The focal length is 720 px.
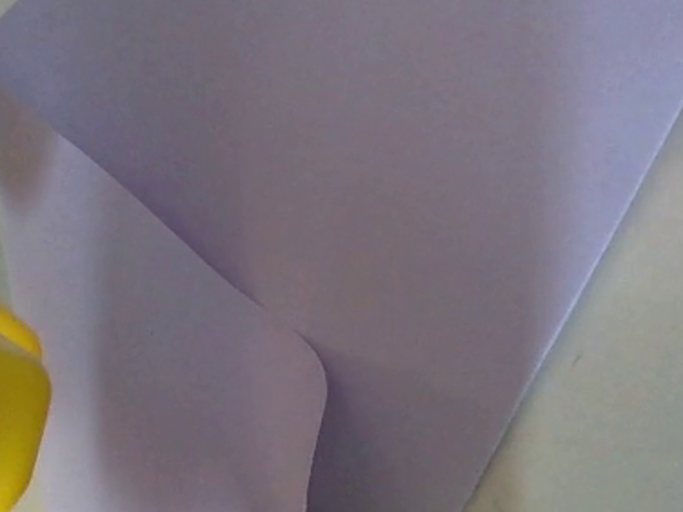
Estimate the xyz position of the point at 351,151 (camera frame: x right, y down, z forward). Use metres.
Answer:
(0.001, -0.014, 0.101)

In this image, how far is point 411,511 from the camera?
90 mm

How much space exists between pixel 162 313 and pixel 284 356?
2.2cm

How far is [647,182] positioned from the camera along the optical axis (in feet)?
0.288

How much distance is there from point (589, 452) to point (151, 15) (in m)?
0.092

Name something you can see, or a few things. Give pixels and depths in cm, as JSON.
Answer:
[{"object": "sheet", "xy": [433, 126], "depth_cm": 9.8}]

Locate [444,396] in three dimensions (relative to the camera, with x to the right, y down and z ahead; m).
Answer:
(0.013, 0.018, 0.091)

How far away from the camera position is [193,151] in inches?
4.34

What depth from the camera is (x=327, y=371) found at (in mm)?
97

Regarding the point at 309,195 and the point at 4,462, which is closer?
the point at 4,462

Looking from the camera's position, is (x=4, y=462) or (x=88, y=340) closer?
(x=4, y=462)

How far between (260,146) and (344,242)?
0.066 feet

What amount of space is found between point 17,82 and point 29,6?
14 millimetres

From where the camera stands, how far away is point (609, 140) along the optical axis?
90 mm

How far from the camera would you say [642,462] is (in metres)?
0.083

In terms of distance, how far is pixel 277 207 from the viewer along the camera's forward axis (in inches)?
4.09

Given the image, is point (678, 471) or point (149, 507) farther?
point (149, 507)

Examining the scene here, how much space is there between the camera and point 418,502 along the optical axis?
0.295 ft
